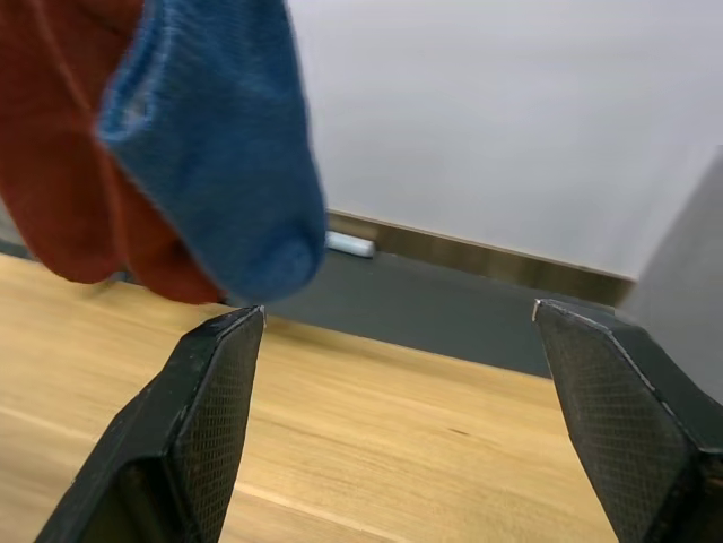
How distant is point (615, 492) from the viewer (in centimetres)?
7.3

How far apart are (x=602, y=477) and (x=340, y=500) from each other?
0.688 feet

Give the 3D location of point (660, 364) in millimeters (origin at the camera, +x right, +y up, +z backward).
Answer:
(46, -14, -69)

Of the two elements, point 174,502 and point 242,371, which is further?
point 242,371

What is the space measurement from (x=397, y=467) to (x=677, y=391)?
0.228 m

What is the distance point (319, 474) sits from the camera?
10.43 inches

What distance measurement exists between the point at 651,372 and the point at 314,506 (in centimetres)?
23.2

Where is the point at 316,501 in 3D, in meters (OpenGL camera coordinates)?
(-0.026, -0.131, -0.255)

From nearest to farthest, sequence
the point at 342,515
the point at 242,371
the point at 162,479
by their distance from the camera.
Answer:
the point at 162,479 → the point at 242,371 → the point at 342,515

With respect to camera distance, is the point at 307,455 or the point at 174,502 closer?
the point at 174,502

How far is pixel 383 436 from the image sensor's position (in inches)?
11.07

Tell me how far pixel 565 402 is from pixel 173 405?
0.076 m

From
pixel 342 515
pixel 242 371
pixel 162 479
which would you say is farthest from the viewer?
pixel 342 515

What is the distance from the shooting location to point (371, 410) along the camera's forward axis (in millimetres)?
293

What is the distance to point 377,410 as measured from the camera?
29.3 centimetres

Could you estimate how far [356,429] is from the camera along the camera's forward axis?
0.284 meters

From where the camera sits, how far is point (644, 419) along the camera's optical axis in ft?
0.211

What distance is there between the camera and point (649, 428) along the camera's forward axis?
0.208 ft

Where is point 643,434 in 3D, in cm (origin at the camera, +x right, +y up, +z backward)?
(4.1, -2.4, -6.5)

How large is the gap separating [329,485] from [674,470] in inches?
9.14

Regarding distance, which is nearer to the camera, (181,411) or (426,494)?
(181,411)

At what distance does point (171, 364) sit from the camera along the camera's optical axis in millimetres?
73
